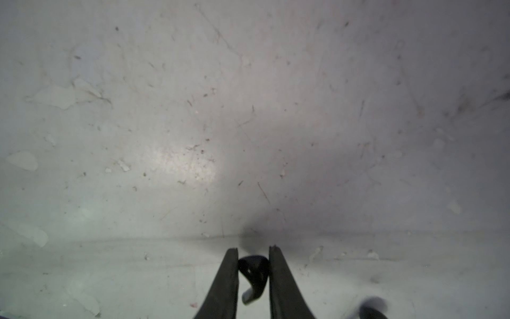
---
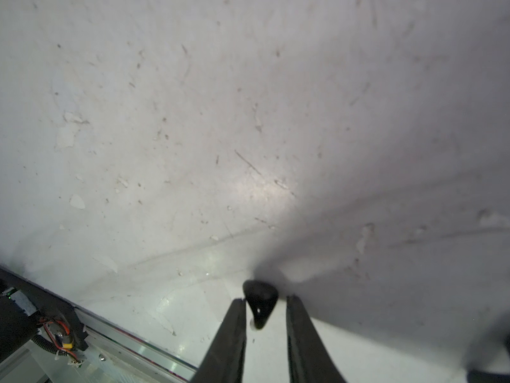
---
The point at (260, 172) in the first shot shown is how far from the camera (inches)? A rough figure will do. 4 inches
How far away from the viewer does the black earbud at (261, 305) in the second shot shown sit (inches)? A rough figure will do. 4 inches
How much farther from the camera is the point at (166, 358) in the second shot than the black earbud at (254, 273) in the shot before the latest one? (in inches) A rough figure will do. 4 inches
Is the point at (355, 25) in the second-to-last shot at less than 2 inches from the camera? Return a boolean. false
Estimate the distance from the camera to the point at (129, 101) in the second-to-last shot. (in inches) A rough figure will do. 3 inches
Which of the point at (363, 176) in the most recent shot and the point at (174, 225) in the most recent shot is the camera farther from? the point at (174, 225) in the most recent shot
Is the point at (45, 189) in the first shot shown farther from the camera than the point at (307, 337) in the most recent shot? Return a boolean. true
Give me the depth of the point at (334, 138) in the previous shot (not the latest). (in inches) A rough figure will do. 3 inches
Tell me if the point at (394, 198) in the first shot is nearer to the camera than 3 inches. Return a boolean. false
